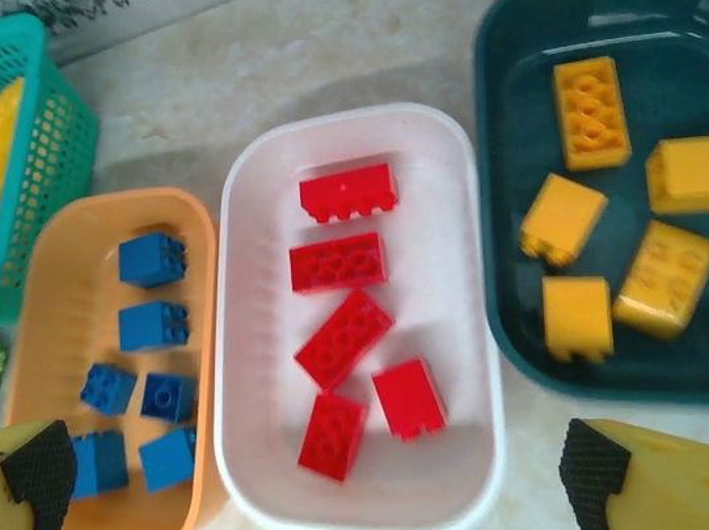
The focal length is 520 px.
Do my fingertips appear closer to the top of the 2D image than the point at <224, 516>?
Yes.
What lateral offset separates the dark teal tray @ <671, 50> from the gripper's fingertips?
Probably 22.5 cm right.
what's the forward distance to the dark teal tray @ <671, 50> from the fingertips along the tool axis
Around 27.7 cm to go.
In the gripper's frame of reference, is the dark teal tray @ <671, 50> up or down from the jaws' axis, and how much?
Go 4.7 cm up.
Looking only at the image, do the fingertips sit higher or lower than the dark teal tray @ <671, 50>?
The fingertips are lower in the image.
